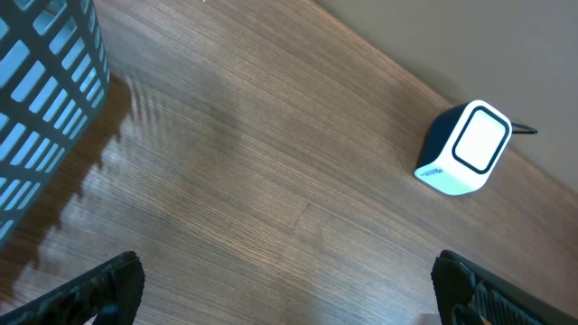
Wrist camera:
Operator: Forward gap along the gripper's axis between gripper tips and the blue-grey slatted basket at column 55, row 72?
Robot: 13.9 cm
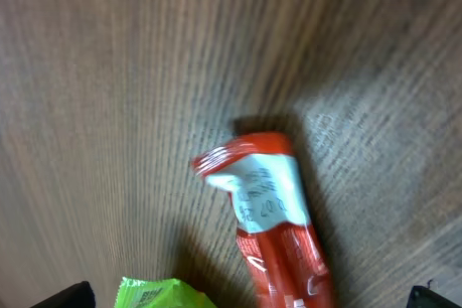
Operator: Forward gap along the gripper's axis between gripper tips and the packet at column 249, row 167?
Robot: 2.2 cm
